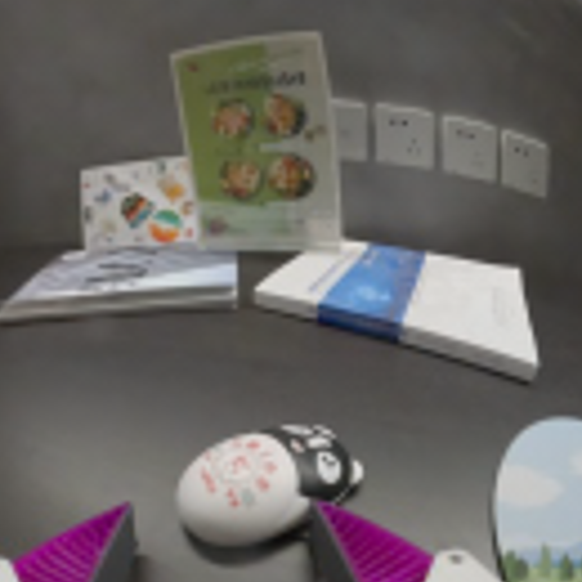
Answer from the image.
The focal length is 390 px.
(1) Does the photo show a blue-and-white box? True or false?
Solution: true
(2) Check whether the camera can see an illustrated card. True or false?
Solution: true
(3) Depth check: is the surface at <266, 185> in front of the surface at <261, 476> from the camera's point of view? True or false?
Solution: false
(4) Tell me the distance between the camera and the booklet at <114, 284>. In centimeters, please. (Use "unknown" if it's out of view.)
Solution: 45.8 cm
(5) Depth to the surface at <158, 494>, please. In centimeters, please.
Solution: 19.4 cm
